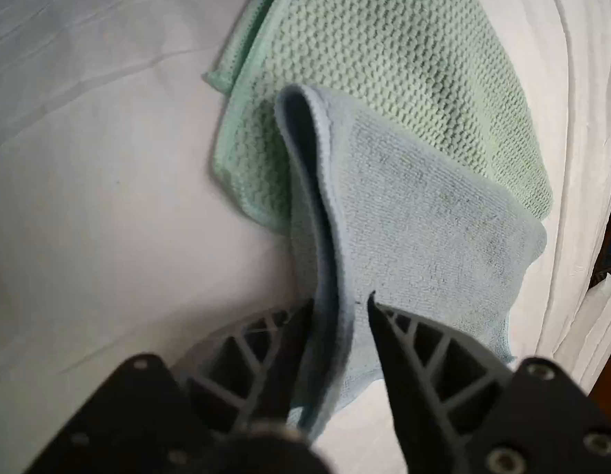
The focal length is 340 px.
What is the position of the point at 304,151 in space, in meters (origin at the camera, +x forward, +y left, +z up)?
(0.112, 0.001, 0.029)

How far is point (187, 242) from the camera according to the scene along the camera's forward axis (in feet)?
0.372

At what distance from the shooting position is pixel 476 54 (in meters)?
0.149

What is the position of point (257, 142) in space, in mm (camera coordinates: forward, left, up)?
(118, 17, 34)

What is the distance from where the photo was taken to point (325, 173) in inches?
4.20

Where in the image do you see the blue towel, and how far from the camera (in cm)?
[430, 213], 15.0 cm

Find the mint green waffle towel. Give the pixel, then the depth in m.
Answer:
(382, 22), 0.128 m

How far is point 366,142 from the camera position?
12.3 centimetres

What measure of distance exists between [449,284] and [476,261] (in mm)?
24

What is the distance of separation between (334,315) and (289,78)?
0.089m

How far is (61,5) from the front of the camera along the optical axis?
13.0cm

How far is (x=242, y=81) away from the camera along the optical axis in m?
0.118

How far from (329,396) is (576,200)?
1.450 feet

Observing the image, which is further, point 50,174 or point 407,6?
point 407,6

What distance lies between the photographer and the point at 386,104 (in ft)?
0.446

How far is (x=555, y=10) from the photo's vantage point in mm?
204

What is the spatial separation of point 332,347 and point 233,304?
40 mm

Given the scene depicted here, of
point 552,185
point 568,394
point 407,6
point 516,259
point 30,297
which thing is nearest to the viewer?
point 568,394

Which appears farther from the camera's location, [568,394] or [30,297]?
[30,297]
